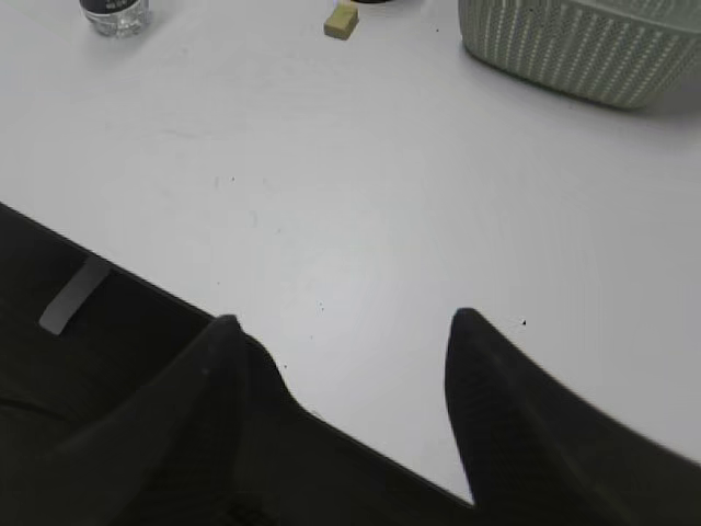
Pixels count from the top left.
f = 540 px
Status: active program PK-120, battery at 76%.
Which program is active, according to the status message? The active program is PK-120.
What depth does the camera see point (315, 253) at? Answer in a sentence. Relative to the camera, point (315, 253) sits at a depth of 38.0 cm.
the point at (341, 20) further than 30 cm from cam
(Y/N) Y
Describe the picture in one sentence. A gripper's two dark fingers reach over a mostly bare white table, with a few items, including a grey woven-look container, along the far edge.
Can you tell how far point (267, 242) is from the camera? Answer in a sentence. The distance between the camera and point (267, 242) comes out to 38.6 cm.
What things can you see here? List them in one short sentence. A white tabletop, a grey textured basket, a small yellowish block, part of a clear container with a dark band, part of a dark object at the top edge, a grey strip on a dark area, and two dark gripper fingers.
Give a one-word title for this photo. Tabletop
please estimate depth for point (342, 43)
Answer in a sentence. Seen from the camera, point (342, 43) lies at a depth of 49.3 cm.
